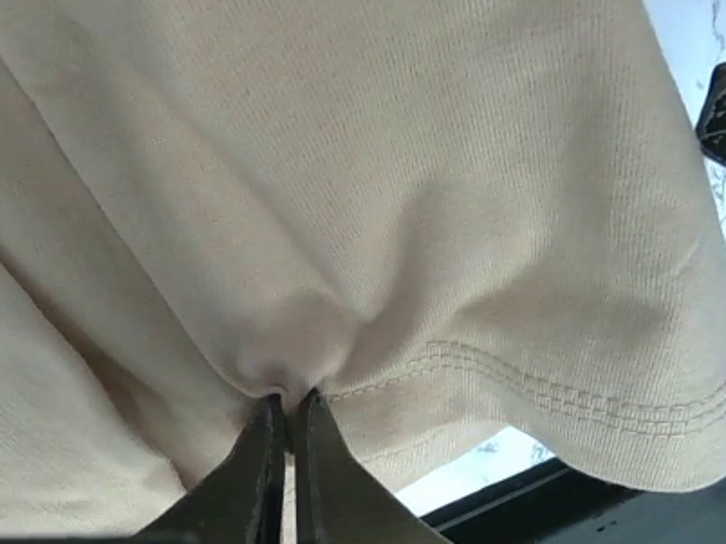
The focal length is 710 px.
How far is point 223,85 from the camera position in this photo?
0.364 ft

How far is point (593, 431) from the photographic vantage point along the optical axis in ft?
0.50

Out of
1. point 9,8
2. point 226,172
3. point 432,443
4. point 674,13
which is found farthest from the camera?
point 432,443

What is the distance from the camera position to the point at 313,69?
0.12m

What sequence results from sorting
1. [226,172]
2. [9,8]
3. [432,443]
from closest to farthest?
[9,8]
[226,172]
[432,443]

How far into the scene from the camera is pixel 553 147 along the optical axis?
13.4 centimetres

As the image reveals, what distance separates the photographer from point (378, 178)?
13.1 cm

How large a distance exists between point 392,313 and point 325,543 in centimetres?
7.3

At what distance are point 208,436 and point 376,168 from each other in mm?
68

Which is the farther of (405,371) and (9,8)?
(405,371)

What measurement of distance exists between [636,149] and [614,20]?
2.2 centimetres

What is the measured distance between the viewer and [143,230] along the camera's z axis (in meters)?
0.12

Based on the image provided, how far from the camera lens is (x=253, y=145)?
0.386 feet

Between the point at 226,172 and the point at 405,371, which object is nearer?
the point at 226,172

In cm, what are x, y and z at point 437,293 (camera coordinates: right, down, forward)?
(1.5, 0.5, 14.7)

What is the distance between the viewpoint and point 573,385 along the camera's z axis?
0.498 feet

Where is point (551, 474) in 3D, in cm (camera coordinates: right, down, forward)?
(5.9, 6.3, 22.3)

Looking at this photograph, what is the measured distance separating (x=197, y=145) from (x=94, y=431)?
0.200 feet

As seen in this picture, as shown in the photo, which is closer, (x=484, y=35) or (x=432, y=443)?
(x=484, y=35)

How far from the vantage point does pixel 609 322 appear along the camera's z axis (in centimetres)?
14.5

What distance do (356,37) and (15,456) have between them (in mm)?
99

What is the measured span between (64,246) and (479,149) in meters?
0.08

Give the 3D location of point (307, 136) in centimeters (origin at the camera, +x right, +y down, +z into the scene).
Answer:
(-0.9, -2.3, 12.1)
